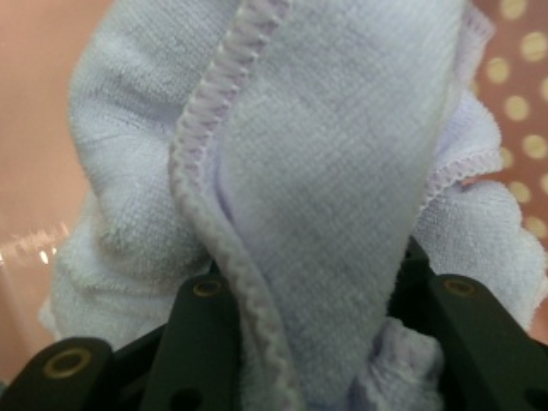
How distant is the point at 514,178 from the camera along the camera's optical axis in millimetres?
144

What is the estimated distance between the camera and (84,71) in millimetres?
85

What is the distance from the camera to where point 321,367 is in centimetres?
6.7

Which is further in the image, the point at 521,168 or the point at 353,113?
the point at 521,168

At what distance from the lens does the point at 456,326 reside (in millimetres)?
63

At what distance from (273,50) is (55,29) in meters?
0.128

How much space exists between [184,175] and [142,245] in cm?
2.3

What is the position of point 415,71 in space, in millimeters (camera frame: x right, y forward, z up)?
(24, 63, 23)

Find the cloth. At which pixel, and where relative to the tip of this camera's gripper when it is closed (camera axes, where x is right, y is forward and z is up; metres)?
[326, 172], offset (-0.002, -0.048, 0.012)

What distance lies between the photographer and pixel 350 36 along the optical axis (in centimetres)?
6.2

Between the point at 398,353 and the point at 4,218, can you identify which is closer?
the point at 398,353

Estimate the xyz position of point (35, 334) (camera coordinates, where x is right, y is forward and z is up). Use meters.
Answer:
(-0.091, 0.140, -0.049)

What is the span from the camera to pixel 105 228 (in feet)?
0.286

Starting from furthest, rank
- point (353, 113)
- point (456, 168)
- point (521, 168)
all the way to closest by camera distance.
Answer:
point (521, 168) > point (456, 168) > point (353, 113)

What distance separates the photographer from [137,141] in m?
0.088

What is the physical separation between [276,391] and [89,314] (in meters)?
0.060

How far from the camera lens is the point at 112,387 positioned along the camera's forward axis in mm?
61
